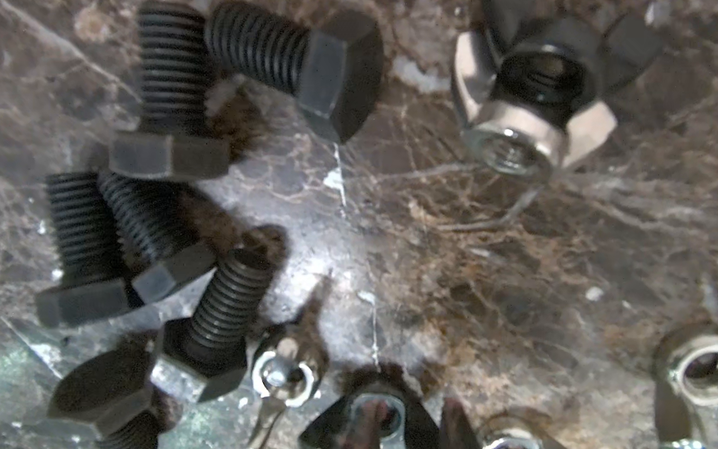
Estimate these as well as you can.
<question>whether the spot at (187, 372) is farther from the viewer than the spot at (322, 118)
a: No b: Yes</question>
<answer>b</answer>
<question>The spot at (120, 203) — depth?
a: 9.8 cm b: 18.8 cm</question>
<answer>a</answer>
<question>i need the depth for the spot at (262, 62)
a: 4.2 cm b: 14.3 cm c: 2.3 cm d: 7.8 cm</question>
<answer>d</answer>
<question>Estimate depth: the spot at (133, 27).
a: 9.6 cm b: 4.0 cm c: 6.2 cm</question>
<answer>a</answer>
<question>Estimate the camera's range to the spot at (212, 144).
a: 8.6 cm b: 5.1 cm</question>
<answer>a</answer>
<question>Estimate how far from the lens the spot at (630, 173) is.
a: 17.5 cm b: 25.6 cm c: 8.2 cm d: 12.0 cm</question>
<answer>c</answer>
